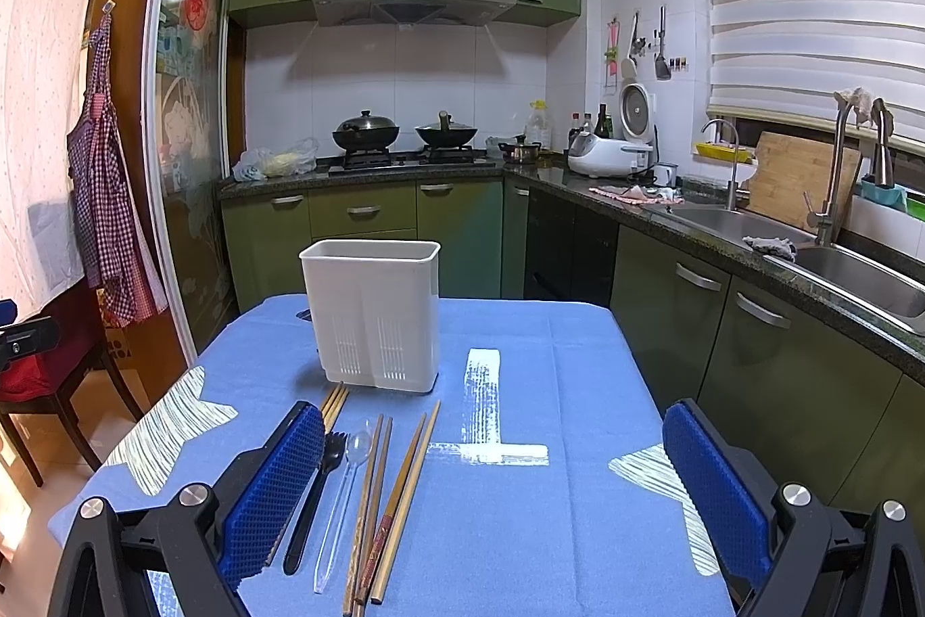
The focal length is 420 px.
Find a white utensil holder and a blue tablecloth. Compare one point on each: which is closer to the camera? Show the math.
White utensil holder: at (376, 312), depth ~ 41.6 cm
Blue tablecloth: at (526, 556), depth ~ 26.7 cm
Depths: 26.7 < 41.6
Answer: blue tablecloth
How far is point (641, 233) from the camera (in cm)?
98.4
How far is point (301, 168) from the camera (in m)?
1.782
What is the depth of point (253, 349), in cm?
52.3
